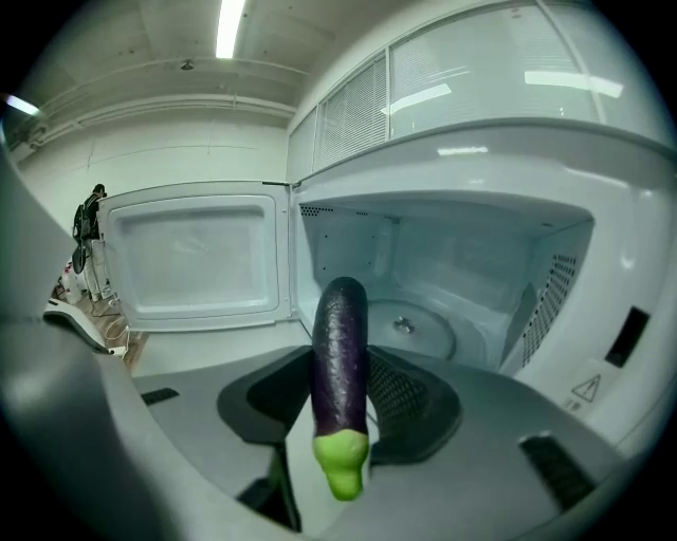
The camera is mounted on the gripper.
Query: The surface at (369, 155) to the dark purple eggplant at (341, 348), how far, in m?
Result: ~0.133 m
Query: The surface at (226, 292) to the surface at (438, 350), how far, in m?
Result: ~0.340 m
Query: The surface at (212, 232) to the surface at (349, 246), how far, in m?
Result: ~0.250 m
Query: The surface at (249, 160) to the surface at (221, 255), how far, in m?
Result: ~2.862 m
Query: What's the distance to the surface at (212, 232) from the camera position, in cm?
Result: ~20.3 cm
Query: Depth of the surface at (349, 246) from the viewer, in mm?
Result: ~331 mm
